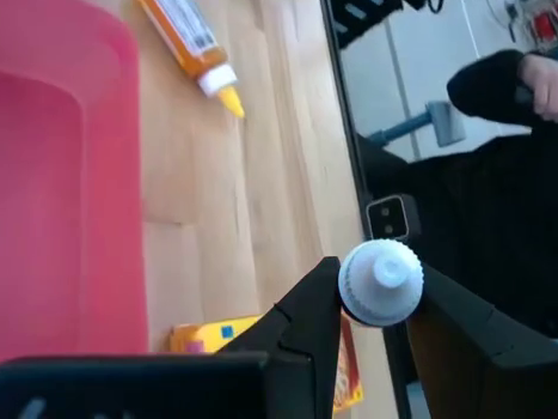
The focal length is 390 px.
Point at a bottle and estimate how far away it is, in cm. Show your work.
Pixel: (170, 6)
Endpoints: (176, 60), (213, 35)
Apparent size = √((213 - 176)² + (60 - 35)²) = 45 px
Actual size ≈ 3.3 cm
Distance = focal length · actual size / apparent size = 390 · 3.3 / 45 = 28.6 cm
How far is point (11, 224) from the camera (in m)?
0.20
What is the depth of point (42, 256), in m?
0.20
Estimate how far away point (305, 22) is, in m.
0.44
